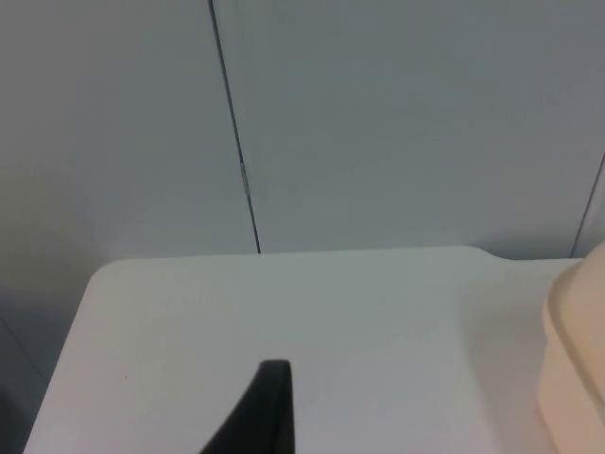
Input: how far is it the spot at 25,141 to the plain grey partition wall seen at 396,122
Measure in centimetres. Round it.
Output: 40 cm
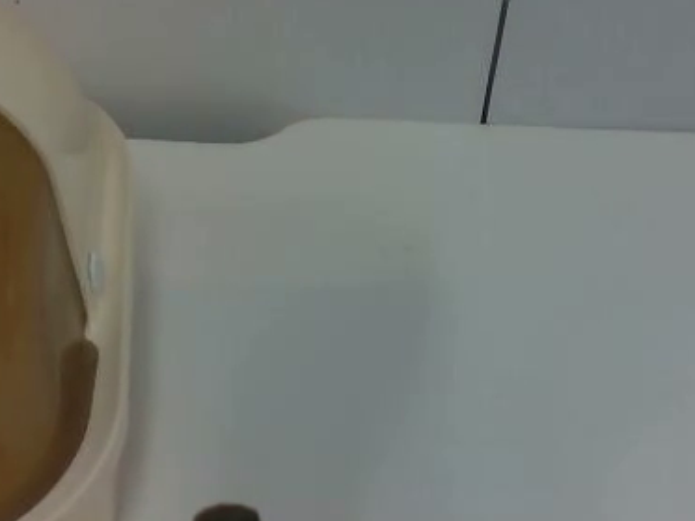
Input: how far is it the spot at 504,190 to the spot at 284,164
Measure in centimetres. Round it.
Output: 14 cm
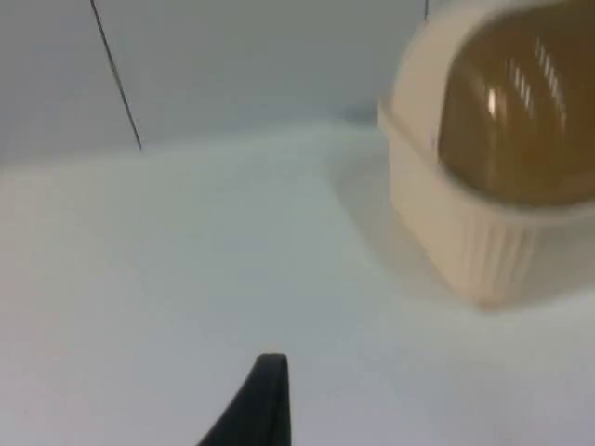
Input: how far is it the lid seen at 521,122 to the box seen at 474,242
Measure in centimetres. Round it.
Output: 10 cm
